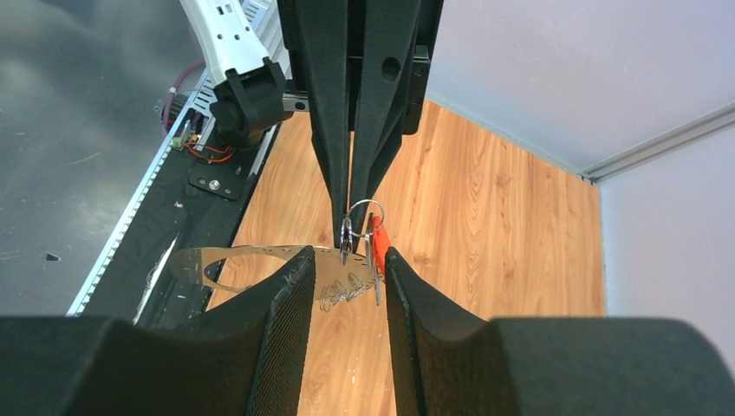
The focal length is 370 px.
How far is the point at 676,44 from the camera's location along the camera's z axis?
59.5 centimetres

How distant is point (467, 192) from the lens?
69.2 centimetres

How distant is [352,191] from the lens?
0.534ft

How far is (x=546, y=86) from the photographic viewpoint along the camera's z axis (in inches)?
28.25

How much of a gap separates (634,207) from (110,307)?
3.091ft

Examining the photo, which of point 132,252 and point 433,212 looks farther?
point 433,212

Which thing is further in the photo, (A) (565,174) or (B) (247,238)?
(A) (565,174)

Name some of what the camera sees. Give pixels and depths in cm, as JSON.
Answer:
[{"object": "red-headed key", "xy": [379, 238], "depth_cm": 16.2}]

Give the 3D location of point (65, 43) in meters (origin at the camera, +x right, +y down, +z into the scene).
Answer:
(-0.397, -0.215, 0.491)

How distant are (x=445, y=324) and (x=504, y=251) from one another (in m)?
0.66

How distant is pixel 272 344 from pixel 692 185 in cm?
89.2

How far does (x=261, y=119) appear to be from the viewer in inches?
16.87

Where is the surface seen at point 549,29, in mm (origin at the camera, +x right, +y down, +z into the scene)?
(310, -296, 620)

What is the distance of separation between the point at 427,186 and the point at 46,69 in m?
0.57

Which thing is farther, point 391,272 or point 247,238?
point 247,238

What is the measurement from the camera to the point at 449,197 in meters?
0.67

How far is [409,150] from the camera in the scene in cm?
66.9

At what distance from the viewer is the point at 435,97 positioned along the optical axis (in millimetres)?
804
